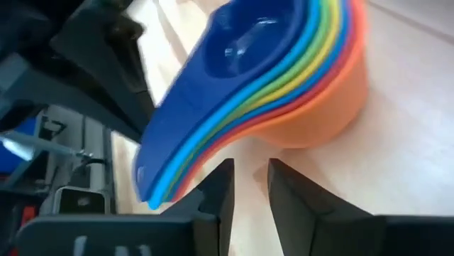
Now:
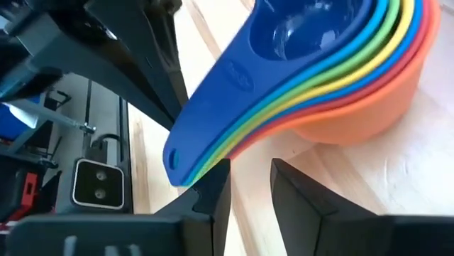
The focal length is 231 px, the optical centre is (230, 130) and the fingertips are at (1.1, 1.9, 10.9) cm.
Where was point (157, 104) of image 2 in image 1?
[126, 121]
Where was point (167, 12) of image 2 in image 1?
[130, 39]
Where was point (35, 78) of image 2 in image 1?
[11, 110]
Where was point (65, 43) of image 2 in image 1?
[34, 76]
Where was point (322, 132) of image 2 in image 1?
[285, 137]
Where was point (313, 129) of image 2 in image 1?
[272, 135]
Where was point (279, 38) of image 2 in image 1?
[232, 55]
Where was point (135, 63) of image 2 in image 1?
[102, 87]
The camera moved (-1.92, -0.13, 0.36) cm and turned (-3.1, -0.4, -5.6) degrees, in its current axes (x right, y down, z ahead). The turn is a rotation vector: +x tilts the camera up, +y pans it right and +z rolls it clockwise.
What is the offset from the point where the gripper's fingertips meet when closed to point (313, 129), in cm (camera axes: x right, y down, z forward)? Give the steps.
In image 1: (272, 135)
Lens distortion: small
With the camera's turn undone = (272, 135) rotated by (3.1, 0.4, 5.6) degrees = (274, 127)
Disparity in x = 274 − 313 = -39 px
Pixels from centre = 274 − 230 = 44 px
Depth = (focal length × move right − pixels from centre × move ahead) ÷ disparity = (231 × (-1.92) − 44 × 0.36) ÷ (-39) = (-443.52 − 15.84) ÷ (-39) = -459.36 ÷ (-39) = 11.8 cm
Right of the camera = (x − centre x) × depth ÷ focal length = (313 − 230) × 11.8 ÷ 231 = 4.2 cm
Down from the camera = (y − centre y) × depth ÷ focal length = (129 − 130) × 11.8 ÷ 231 = -0.1 cm
From the fingertips = (right, down, depth) − fingertips = (4.2, -0.1, 11.8) − (1.1, 1.9, 10.9) = (3.1, -2.0, 0.9) cm
Would the fingertips close on that exact spot? maybe
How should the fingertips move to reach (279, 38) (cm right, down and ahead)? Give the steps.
In image 1: (232, 55)
Lens distortion: small
With the camera's turn undone = (232, 55) rotated by (3.1, 0.4, 5.6) degrees = (242, 42)
Disparity in x = 242 − 279 = -37 px
Pixels from centre = 242 − 230 = 12 px
Depth = (focal length × move right − pixels from centre × move ahead) ÷ disparity = (231 × (-1.92) − 12 × 0.36) ÷ (-37) = (-443.52 − 4.32) ÷ (-37) = -447.84 ÷ (-37) = 12.1 cm
Right of the camera = (x − centre x) × depth ÷ focal length = (279 − 230) × 12.1 ÷ 231 = 2.6 cm
Down from the camera = (y − centre y) × depth ÷ focal length = (38 − 130) × 12.1 ÷ 231 = -4.8 cm
From the fingertips = (right, down, depth) − fingertips = (2.6, -4.8, 12.1) − (1.1, 1.9, 10.9) = (1.5, -6.7, 1.2) cm
Would the fingertips close on that exact spot? no
